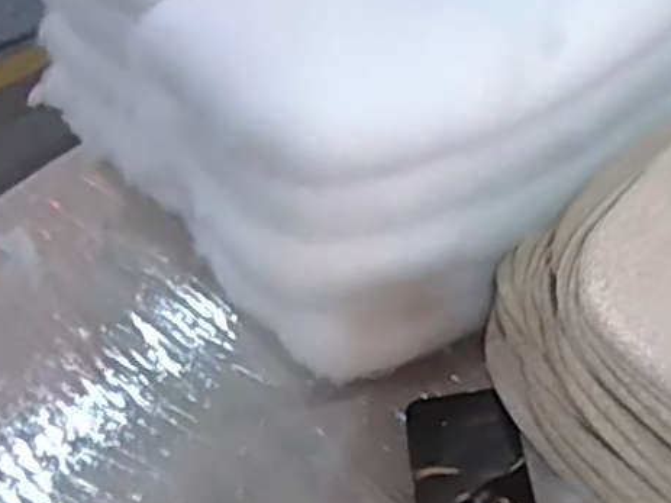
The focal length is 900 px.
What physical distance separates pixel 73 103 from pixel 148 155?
0.131 metres

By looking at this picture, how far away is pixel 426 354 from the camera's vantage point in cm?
69.6

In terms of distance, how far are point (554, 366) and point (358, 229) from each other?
15.1 cm

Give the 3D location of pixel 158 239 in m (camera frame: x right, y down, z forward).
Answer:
(-0.157, -0.011, 0.820)

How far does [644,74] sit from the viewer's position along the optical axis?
621mm

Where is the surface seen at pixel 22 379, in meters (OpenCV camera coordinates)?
(-0.254, 0.104, 0.762)

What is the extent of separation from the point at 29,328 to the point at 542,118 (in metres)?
0.477

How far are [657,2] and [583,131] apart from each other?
0.101 metres

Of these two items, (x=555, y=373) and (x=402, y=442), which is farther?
(x=402, y=442)

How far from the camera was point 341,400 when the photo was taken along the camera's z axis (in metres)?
0.682

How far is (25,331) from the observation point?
0.792 meters

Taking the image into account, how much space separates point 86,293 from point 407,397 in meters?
0.312

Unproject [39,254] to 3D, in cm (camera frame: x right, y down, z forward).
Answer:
(-27.1, 0.2, 85.5)

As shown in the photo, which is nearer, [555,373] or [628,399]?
[628,399]

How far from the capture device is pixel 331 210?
541 millimetres

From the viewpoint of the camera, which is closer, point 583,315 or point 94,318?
point 583,315

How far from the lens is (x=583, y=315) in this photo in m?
0.504

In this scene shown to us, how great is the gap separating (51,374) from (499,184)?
1.329 ft

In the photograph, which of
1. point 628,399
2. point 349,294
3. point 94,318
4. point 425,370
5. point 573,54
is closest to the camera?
point 628,399

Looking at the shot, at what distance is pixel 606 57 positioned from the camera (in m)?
0.578

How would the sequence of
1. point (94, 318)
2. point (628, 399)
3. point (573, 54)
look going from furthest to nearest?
1. point (94, 318)
2. point (573, 54)
3. point (628, 399)

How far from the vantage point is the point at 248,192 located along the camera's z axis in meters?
0.579

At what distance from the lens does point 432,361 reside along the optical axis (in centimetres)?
69.6
